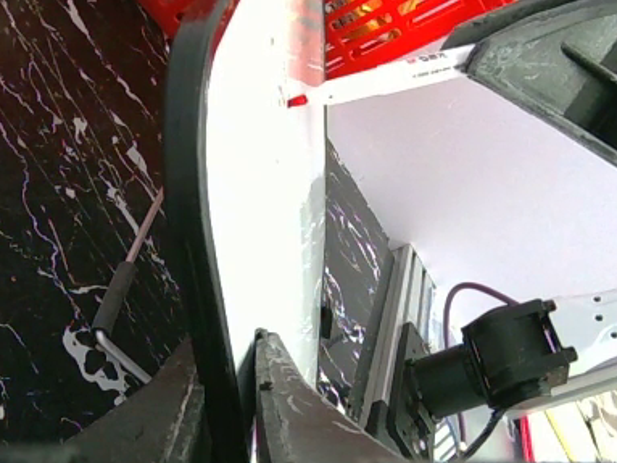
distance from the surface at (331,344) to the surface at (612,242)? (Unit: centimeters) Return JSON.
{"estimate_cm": 54}
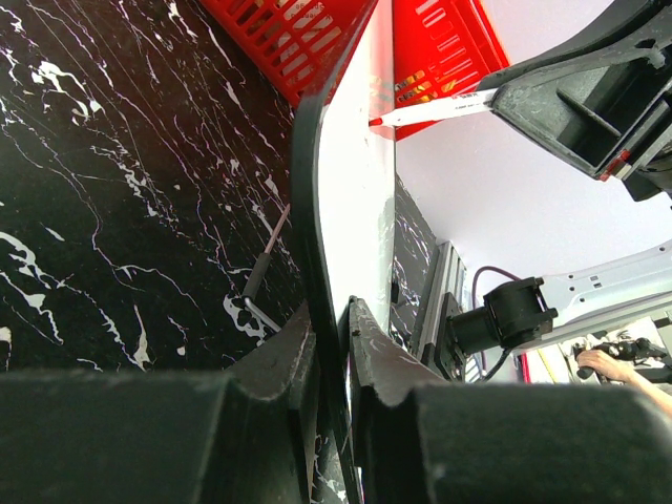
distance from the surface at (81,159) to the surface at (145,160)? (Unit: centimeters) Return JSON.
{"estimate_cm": 5}
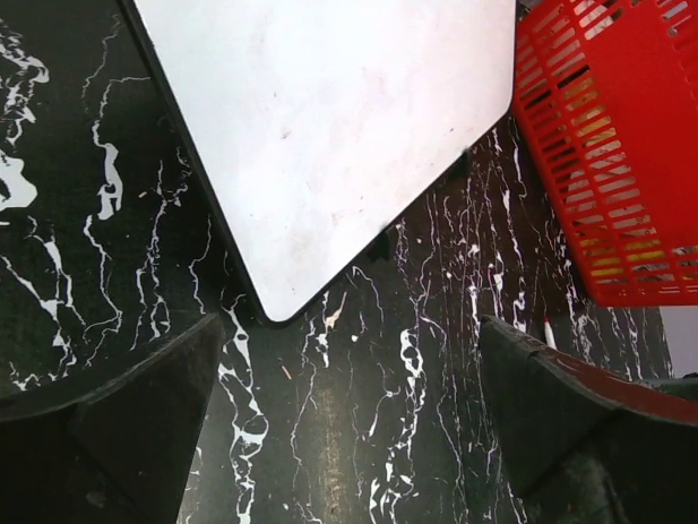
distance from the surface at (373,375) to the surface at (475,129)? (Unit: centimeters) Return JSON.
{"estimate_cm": 28}
